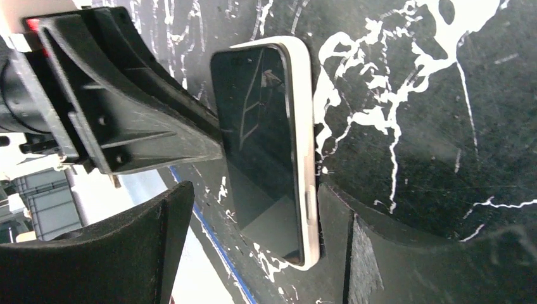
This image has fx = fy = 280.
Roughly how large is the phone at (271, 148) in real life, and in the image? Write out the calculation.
Physical size ~ 14.5 cm
Edges: (256, 40), (288, 262)
Apparent size = sqrt((288 - 256)**2 + (262 - 40)**2) = 224 px
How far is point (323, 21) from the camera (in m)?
0.135
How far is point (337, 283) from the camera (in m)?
0.110
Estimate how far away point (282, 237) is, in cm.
18.7
